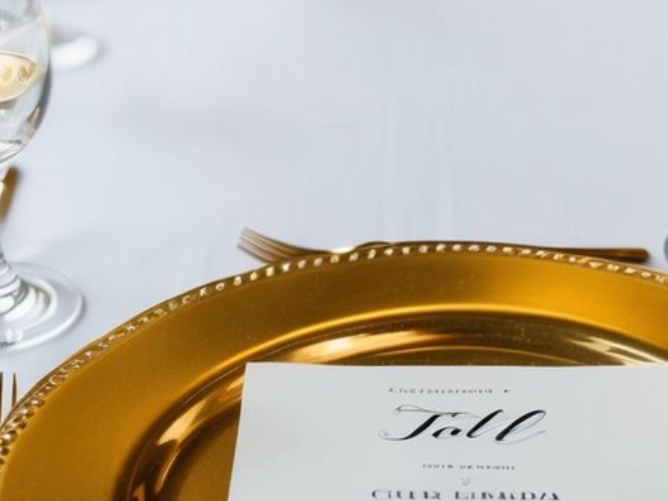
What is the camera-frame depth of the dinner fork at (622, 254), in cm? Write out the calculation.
Edges: (239, 246), (644, 264)
True span parallel to the image plane ≈ 20.7 cm
Span in the image = √((644 - 239)² + (264 - 246)²) = 405 px
Focal length ≈ 1830 px
Distance from the camera = focal length · true span / span in the image = 1830 · 20.7 / 405 = 93.5 cm
